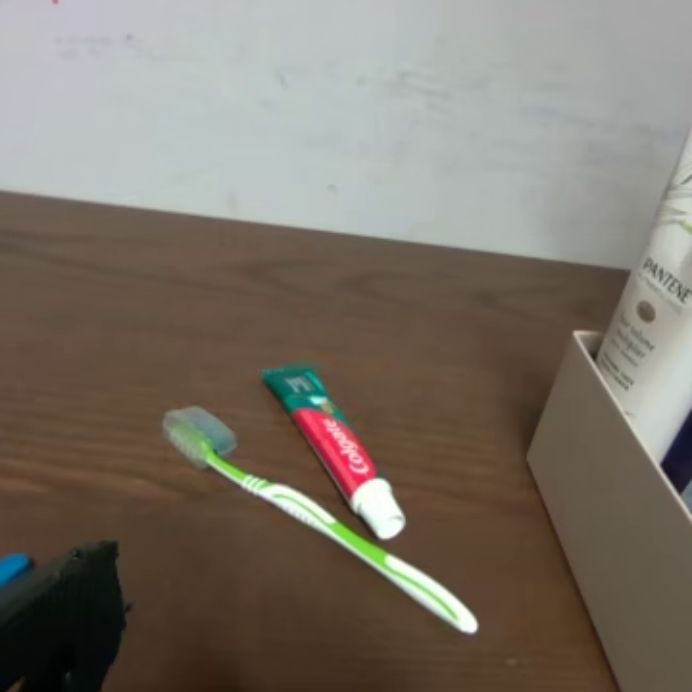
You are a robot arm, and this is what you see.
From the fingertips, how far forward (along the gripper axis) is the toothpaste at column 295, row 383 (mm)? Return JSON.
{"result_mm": 258}
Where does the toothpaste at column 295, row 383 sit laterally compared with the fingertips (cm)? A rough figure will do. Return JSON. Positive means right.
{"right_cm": -7}
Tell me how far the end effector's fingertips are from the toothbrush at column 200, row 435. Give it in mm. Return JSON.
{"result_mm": 255}
